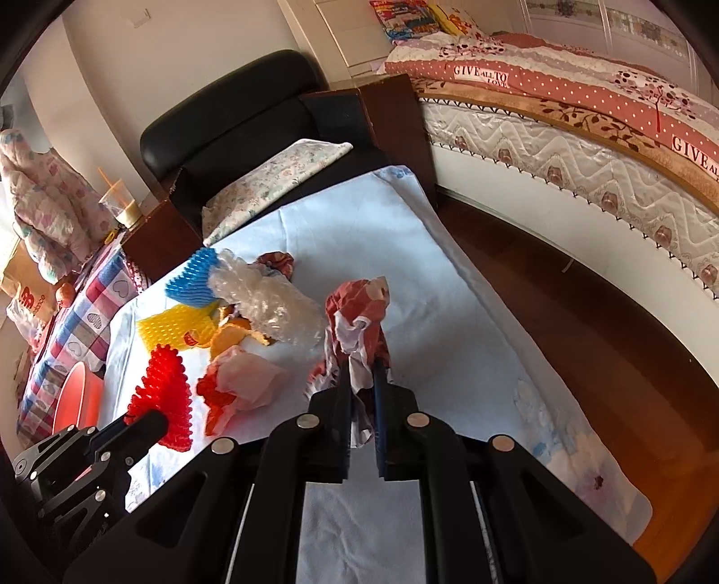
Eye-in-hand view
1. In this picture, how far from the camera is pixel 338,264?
10.3 in
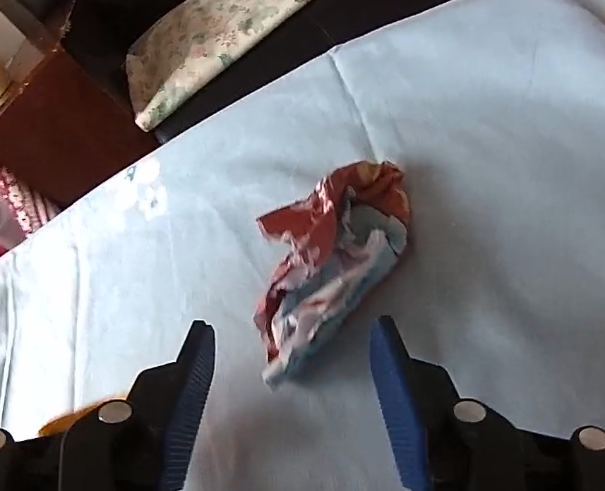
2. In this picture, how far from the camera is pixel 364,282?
6.1 in
